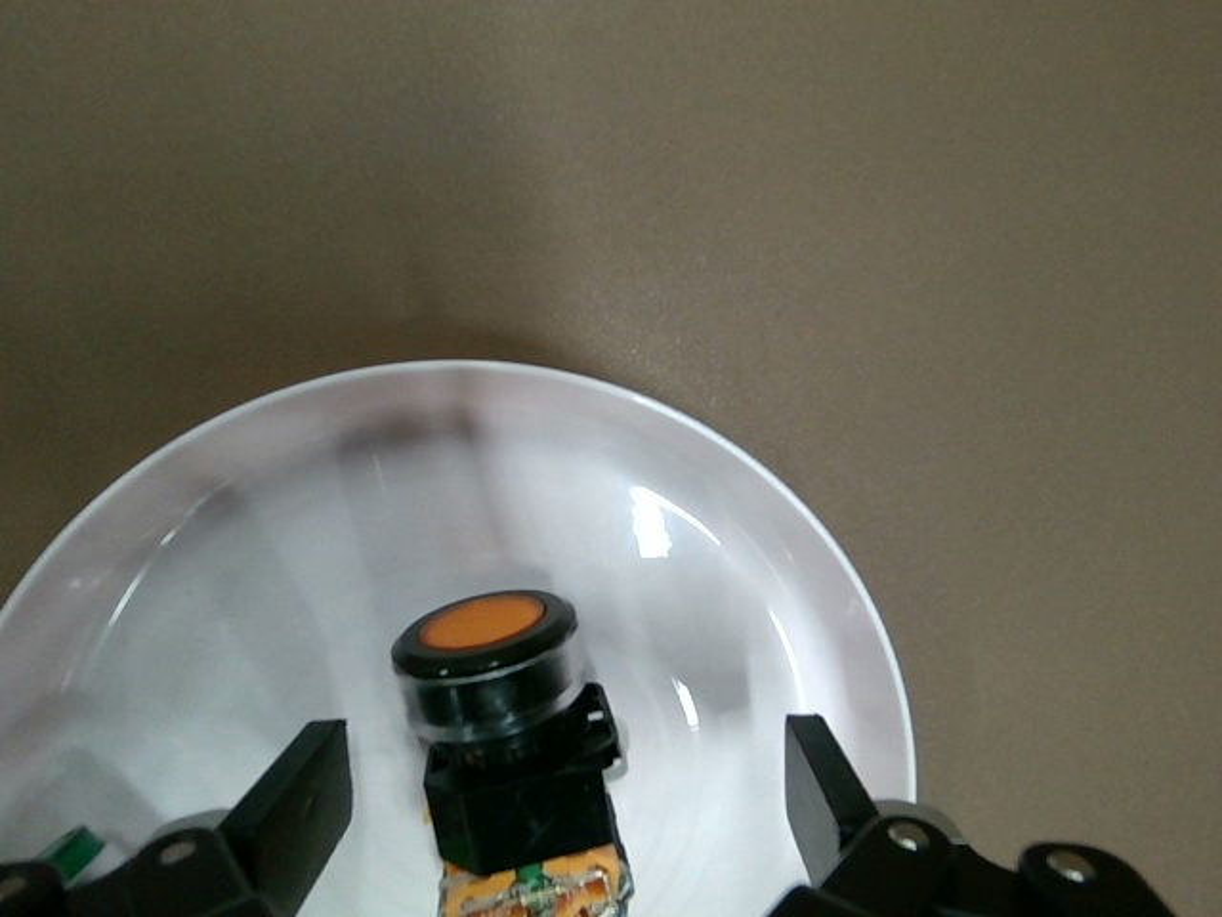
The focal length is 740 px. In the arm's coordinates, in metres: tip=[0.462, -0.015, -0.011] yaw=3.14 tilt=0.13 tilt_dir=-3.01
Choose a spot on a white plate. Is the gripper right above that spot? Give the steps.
White plate: at (222, 606)
Going straight down, the gripper lands at: (566, 730)
Gap right in the image ~ -0.068 m
Gap up in the image ~ 0.034 m
Image right, in the arm's axes = (cos(yaw), sin(yaw)) = (cos(3.14), sin(3.14)) = (-1.000, 0.002)
Image up, in the arm's axes = (-sin(yaw), cos(yaw)) = (-0.002, -1.000)
Move = gap right * image right + gap up * image up = -0.068 * (-1.000, 0.002) + 0.034 * (-0.002, -1.000) = (0.068, -0.034) m
Target = tip + move = (0.462, -0.015) + (0.068, -0.034) = (0.530, -0.049) m
Distance to move = sqrt(0.068**2 + (-0.034)**2) = 0.076 m
Lined up (within 0.02 m)? 0.076 >= 0.02, so no
